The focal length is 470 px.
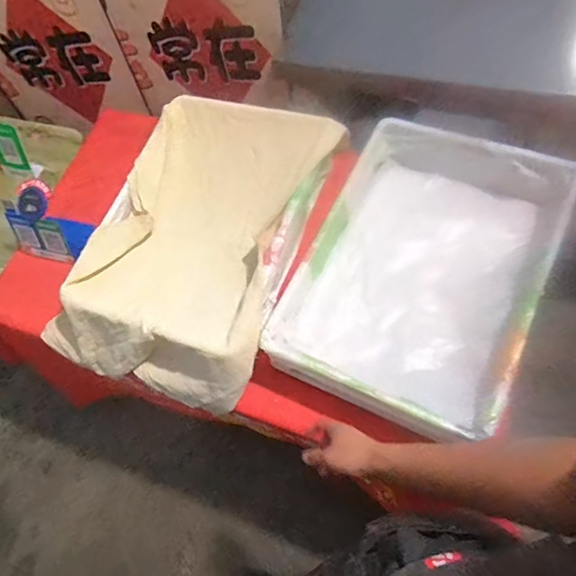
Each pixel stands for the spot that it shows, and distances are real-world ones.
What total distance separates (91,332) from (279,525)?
975mm

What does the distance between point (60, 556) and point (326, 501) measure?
3.168ft

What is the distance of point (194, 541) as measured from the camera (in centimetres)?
154.5

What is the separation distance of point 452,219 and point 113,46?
1.116 metres

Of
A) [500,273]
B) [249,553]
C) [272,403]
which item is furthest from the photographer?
[249,553]

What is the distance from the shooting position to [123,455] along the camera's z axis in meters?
1.689

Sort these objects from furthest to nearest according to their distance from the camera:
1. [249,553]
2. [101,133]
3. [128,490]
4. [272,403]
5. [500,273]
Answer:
[128,490] > [249,553] > [101,133] > [500,273] > [272,403]

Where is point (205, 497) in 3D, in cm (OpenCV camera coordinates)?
(-29.7, 75.4, 161.2)

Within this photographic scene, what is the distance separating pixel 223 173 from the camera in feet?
3.859

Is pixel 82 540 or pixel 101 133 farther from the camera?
pixel 82 540

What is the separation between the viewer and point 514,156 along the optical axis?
103.8 centimetres

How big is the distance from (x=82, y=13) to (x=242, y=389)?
3.900 ft

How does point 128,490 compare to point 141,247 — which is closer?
point 141,247

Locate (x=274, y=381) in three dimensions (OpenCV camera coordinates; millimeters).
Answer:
(-27, 189, 926)

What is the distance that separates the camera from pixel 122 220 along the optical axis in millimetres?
1071

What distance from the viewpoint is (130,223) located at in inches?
41.18

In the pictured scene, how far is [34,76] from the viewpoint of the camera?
1.559 meters

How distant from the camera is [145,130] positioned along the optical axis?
131.1 centimetres

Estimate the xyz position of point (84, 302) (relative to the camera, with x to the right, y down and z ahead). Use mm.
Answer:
(-427, 30, 951)

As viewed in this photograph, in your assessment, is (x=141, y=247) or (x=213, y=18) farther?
(x=213, y=18)

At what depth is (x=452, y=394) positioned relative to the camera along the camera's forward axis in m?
0.920

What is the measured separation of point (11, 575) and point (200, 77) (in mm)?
1827

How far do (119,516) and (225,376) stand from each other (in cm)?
108.7
